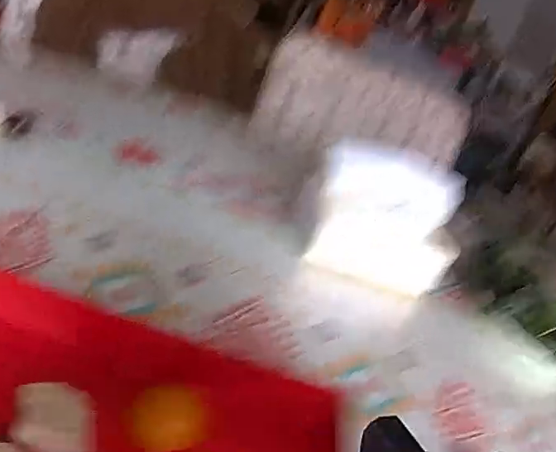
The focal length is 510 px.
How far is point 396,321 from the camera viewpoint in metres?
0.437

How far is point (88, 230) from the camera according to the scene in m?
0.364

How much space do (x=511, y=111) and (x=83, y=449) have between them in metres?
4.146

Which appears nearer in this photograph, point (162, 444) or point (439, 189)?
point (162, 444)

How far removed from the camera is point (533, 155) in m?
3.597

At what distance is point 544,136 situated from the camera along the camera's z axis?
3.616 m

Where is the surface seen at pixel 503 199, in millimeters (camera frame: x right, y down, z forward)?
(1756, -237, 3669)

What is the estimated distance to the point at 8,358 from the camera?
238 millimetres

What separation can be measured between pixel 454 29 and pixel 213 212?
274.4 centimetres

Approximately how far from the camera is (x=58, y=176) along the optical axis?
0.407m

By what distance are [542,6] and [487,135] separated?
4.973 feet

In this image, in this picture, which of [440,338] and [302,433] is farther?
[440,338]

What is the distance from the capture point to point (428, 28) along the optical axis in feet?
9.292

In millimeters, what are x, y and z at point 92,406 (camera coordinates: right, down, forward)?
(-94, 94, 239)

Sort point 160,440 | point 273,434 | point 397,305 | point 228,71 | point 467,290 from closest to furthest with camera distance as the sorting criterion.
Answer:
point 160,440, point 273,434, point 397,305, point 467,290, point 228,71

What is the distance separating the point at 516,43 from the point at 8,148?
16.069 feet

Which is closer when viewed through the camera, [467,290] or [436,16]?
[467,290]

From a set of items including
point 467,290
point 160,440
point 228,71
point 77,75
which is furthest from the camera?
point 228,71

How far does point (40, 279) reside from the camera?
0.302 m

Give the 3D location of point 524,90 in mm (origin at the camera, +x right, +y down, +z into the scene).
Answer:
(1989, -1084, 3615)

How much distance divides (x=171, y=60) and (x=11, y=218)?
585 mm

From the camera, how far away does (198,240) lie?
1.354 ft

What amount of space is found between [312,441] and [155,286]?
151mm
